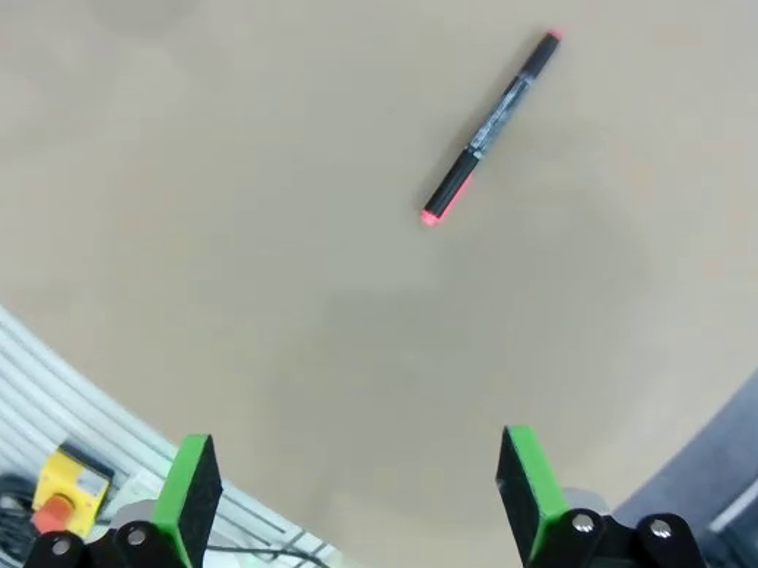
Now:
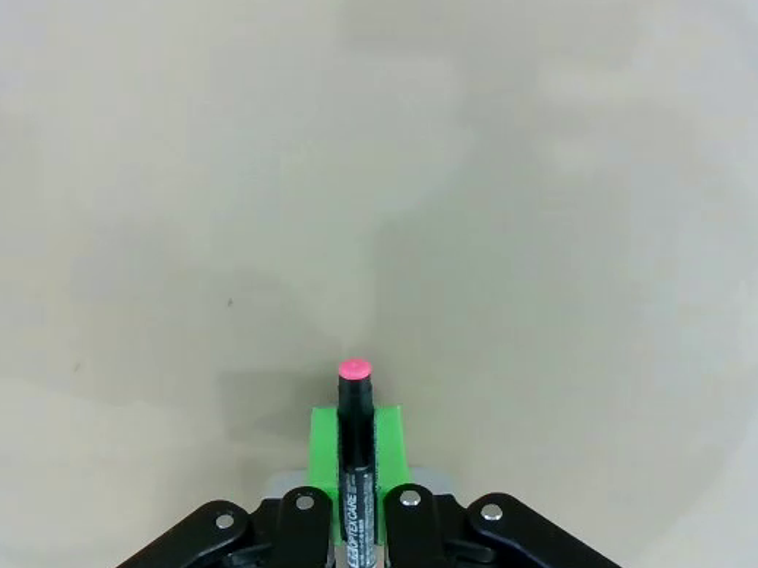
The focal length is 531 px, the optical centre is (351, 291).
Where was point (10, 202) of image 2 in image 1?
out of view
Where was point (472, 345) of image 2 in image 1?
[604, 72]
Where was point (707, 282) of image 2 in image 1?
[715, 114]
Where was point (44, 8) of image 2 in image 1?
out of view
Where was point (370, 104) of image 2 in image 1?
out of view
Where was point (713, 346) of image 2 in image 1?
[711, 155]
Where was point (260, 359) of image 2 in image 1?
[507, 24]
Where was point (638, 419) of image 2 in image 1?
[666, 174]
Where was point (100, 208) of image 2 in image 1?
out of view
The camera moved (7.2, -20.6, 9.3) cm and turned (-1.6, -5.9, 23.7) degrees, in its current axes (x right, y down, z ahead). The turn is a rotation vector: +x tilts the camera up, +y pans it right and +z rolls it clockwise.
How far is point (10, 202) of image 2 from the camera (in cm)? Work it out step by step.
In image 1: out of view, so can't triangulate
Depth ≈ 13.9 cm
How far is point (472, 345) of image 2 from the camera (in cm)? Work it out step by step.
In image 1: (604, 72)
Lens distortion: too large to triangulate
Depth ≈ 15.7 cm
